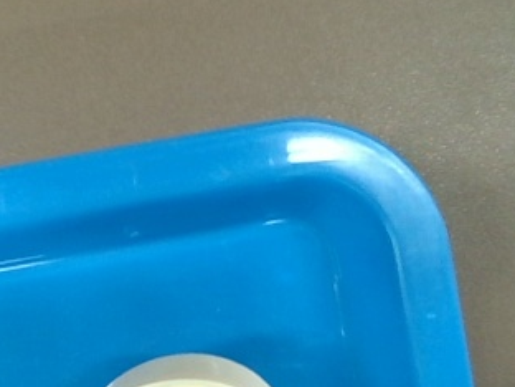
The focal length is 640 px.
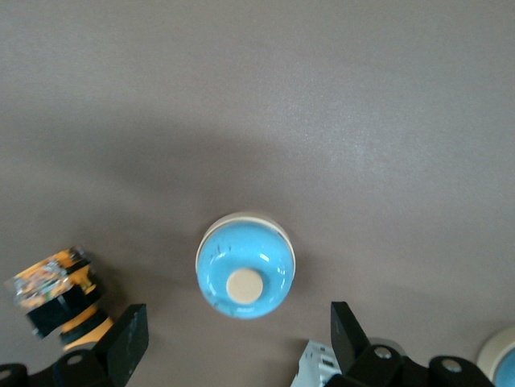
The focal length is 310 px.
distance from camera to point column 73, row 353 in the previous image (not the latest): 7.0 in
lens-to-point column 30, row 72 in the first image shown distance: 7.2 in
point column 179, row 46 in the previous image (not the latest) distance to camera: 7.3 in
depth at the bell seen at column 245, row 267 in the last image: 6.8 in
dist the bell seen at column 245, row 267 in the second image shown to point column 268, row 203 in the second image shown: 1.9 in
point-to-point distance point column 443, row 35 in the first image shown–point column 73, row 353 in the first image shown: 5.6 in
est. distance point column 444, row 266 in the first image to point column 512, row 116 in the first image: 2.4 in
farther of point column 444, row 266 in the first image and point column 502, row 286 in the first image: point column 502, row 286 in the first image
